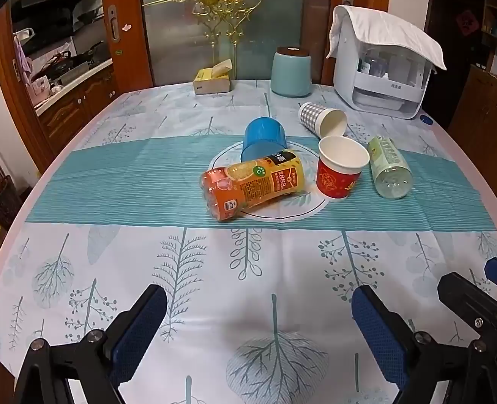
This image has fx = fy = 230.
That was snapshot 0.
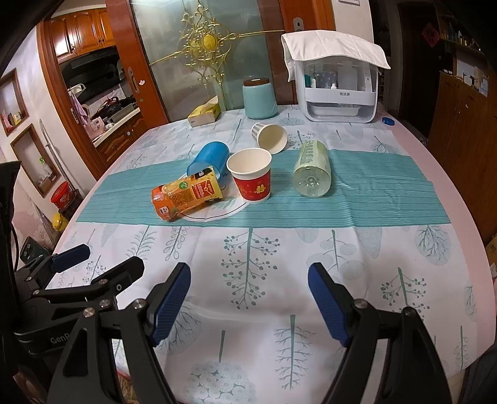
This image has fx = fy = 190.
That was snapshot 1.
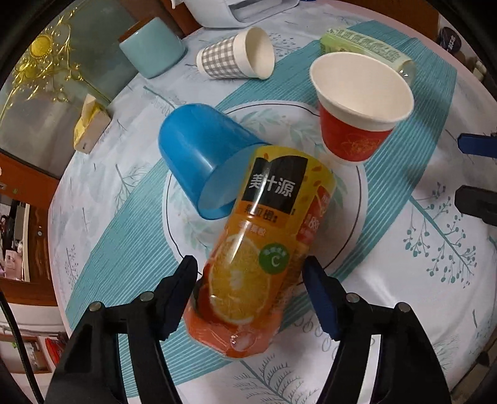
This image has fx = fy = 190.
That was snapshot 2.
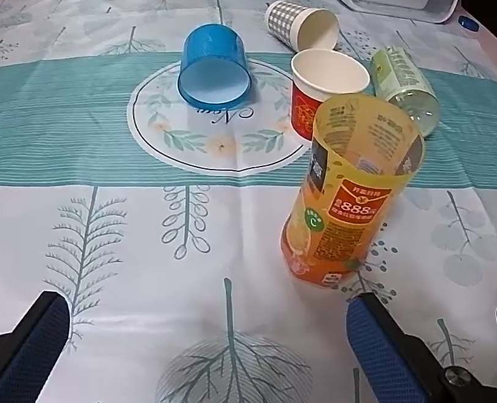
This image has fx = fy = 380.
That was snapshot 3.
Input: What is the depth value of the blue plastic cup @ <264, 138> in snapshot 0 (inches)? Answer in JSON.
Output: {"result_in": 12.6}
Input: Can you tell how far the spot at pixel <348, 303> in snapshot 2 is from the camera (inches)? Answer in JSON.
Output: {"result_in": 2.7}
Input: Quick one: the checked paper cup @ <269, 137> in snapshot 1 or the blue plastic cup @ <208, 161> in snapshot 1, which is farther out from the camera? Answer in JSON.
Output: {"result": "checked paper cup"}
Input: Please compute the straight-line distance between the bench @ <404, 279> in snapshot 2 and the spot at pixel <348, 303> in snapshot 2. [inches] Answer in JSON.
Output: {"result_in": 3.6}
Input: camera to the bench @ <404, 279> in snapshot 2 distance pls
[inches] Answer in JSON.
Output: {"result_in": 4.2}
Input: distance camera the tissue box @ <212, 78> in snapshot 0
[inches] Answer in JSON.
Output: {"result_in": 22.6}
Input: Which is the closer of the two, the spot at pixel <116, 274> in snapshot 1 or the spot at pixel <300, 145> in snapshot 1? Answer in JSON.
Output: {"result": "spot at pixel <116, 274> in snapshot 1"}
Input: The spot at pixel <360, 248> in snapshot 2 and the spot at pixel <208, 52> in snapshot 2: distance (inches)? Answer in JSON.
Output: {"result_in": 10.4}
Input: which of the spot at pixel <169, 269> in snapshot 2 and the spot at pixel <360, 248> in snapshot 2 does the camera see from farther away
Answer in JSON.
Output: {"result": "spot at pixel <169, 269> in snapshot 2"}
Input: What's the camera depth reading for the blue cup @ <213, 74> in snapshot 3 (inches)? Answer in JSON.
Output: {"result_in": 13.4}
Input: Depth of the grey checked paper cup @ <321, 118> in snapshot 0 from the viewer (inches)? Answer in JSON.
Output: {"result_in": 15.1}
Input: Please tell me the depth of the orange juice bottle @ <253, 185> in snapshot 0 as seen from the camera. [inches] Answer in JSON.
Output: {"result_in": 10.7}
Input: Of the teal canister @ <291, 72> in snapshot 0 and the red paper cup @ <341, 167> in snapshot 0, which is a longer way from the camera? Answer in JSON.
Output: {"result": "teal canister"}
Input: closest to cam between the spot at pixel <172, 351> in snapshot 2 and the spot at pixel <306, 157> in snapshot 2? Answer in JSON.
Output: {"result": "spot at pixel <306, 157> in snapshot 2"}
